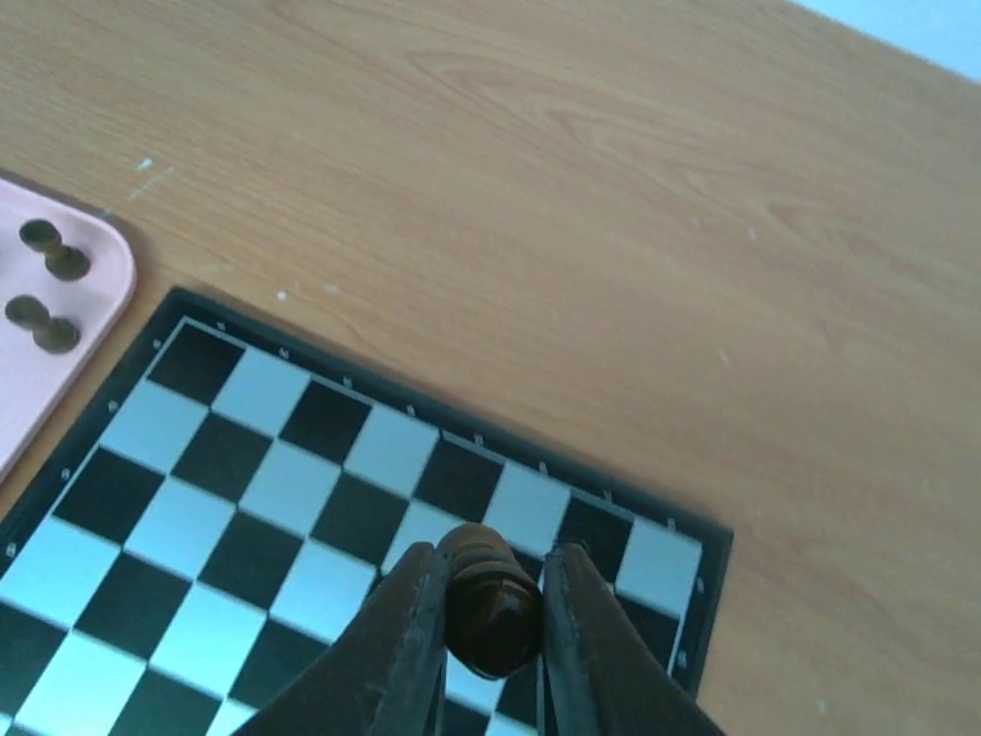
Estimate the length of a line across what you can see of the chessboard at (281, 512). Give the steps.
Physical span ≈ 28.4 cm
Opposite edges: (11, 512), (690, 512)
Apparent span = 690 − 11 = 679 px
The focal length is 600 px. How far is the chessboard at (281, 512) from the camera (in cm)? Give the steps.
Depth = focal length × physical span / apparent span = 600 × 28.4 / 679 = 25.1 cm
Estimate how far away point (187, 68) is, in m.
0.34
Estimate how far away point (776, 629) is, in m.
0.28
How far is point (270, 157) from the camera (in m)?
0.33
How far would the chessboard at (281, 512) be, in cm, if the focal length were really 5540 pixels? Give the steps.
Depth = focal length × physical span / apparent span = 5540 × 28.4 / 679 = 231.7 cm
